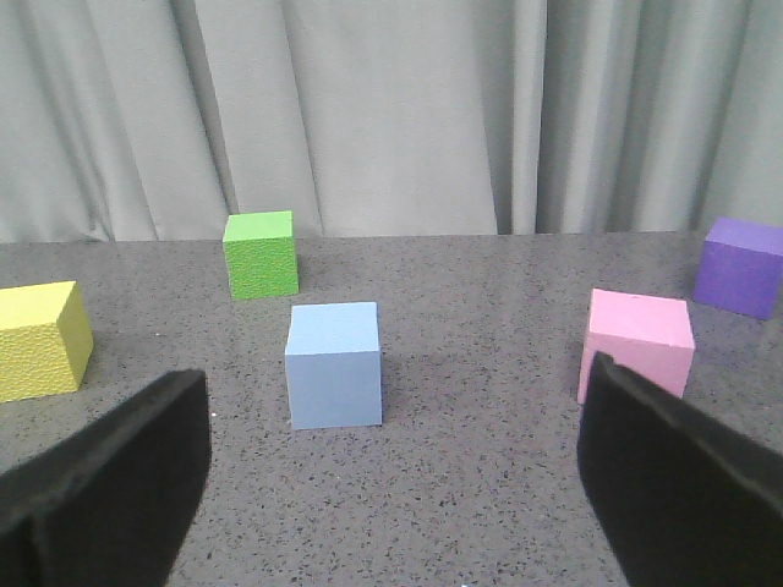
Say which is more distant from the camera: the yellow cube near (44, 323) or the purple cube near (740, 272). the purple cube
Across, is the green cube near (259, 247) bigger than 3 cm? yes
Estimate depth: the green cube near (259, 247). 53.2 cm
